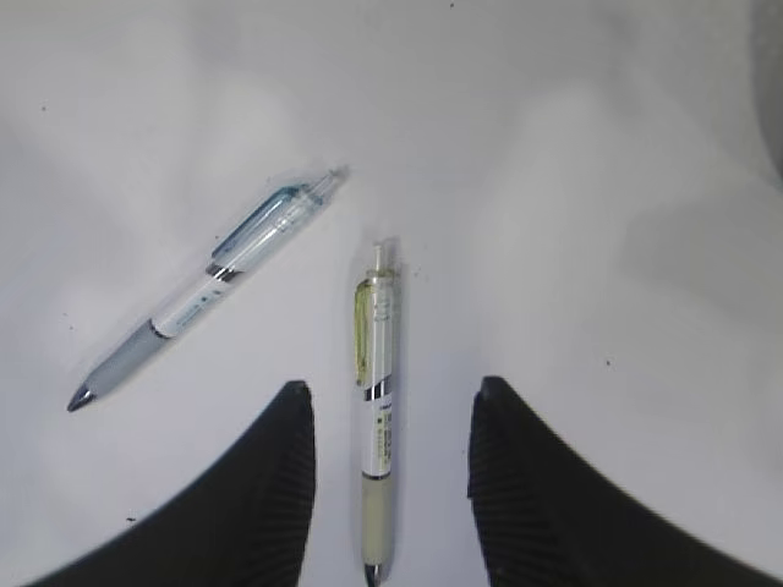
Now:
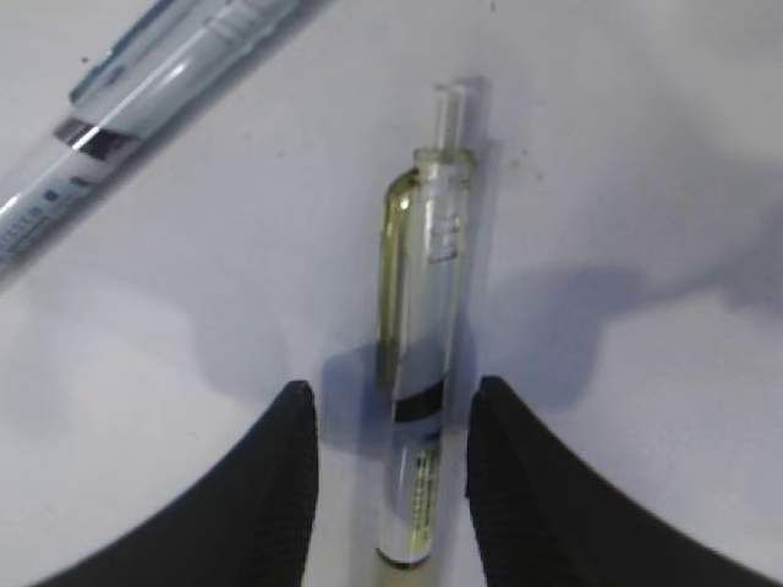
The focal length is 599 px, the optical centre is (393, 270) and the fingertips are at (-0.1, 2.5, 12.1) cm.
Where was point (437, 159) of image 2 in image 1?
[376, 275]
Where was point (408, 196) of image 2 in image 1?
[364, 291]
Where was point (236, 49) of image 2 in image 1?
[285, 233]
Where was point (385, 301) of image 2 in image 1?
[358, 341]
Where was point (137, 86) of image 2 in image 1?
[243, 249]
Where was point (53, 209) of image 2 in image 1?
[204, 305]
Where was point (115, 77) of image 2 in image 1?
[232, 246]
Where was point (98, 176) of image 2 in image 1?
[225, 289]
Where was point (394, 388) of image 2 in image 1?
[363, 383]
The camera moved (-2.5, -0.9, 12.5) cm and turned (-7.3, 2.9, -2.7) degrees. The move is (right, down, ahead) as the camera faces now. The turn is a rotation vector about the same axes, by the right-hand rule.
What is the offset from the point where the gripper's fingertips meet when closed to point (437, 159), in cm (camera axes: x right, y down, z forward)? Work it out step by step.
Match in image 1: (376, 275)
Lens distortion: small
Corrected for the turn = (376, 275) rotated by (7.3, -2.9, 2.7) degrees = (347, 197)
Shift in x = 347 − 437 = -90 px
Pixels from centre = 347 − 393 = -46 px
Depth = (focal length × move right − pixels from centre × move ahead) ÷ shift = (599 × (-2.5) − (-46) × 12.5) ÷ (-90) = (-1497.5 − (-575)) ÷ (-90) = -922.5 ÷ (-90) = 10.2 cm
Right of the camera = (x − centre x) × depth ÷ focal length = (437 − 393) × 10.2 ÷ 599 = 0.7 cm
Down from the camera = (y − centre y) × depth ÷ focal length = (159 − 270) × 10.2 ÷ 599 = -1.9 cm
Offset = (right, down, depth) − fingertips = (0.7, -1.9, 10.2) − (-0.1, 2.5, 12.1) = (0.8, -4.4, -1.9) cm
Would the fingertips close on that exact spot? no
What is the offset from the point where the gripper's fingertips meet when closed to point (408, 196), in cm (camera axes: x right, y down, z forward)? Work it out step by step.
Match in image 1: (364, 291)
Lens distortion: small
Corrected for the turn = (364, 291) rotated by (7.3, -2.9, 2.7) degrees = (334, 212)
Shift in x = 334 − 408 = -74 px
Pixels from centre = 334 − 393 = -59 px
Depth = (focal length × move right − pixels from centre × move ahead) ÷ shift = (599 × (-2.5) − (-59) × 12.5) ÷ (-74) = (-1497.5 − (-737.5)) ÷ (-74) = -760 ÷ (-74) = 10.3 cm
Right of the camera = (x − centre x) × depth ÷ focal length = (408 − 393) × 10.3 ÷ 599 = 0.3 cm
Down from the camera = (y − centre y) × depth ÷ focal length = (196 − 270) × 10.3 ÷ 599 = -1.3 cm
Offset = (right, down, depth) − fingertips = (0.3, -1.3, 10.3) − (-0.1, 2.5, 12.1) = (0.4, -3.8, -1.8) cm
Would the fingertips close on that exact spot? no
